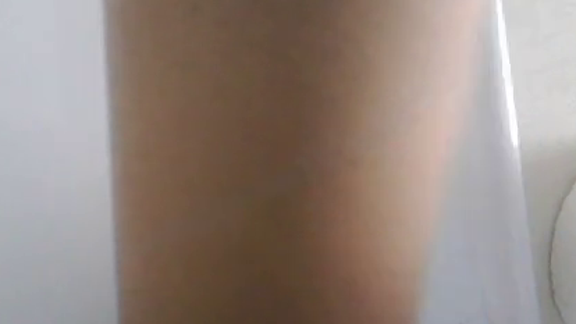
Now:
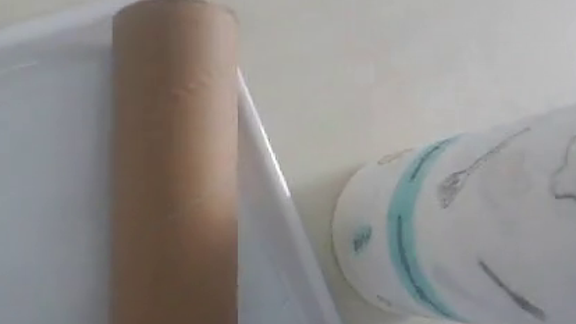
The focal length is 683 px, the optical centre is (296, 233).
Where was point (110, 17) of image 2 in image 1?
out of view
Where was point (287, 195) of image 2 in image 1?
[511, 162]
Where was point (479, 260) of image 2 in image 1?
out of view
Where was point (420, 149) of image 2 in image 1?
out of view
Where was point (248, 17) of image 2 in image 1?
out of view
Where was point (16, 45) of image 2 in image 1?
out of view
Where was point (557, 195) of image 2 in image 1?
out of view
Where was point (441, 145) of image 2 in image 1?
out of view
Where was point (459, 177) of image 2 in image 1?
out of view
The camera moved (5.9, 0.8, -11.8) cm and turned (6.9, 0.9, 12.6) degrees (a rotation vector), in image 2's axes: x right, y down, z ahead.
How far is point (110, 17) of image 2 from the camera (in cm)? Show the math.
Same point in image 1: out of view, so can't triangulate
Estimated depth: about 29.1 cm
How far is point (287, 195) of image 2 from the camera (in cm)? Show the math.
Same point in image 1: (511, 162)
Lens distortion: small
With the camera's turn undone = (511, 162) rotated by (-6.9, -0.9, -12.6) degrees = (486, 201)
Parallax in x = 486 - 287 = 199 px
Pixels from centre = 486 - 296 = 190 px
Depth = (focal length * move right - pixels from centre * move ahead) / parallax = (683 * 5.9 - 190 * (-11.8)) / 199 = (4029.7 - (-2242)) / 199 = 6271.7 / 199 = 31.5 cm
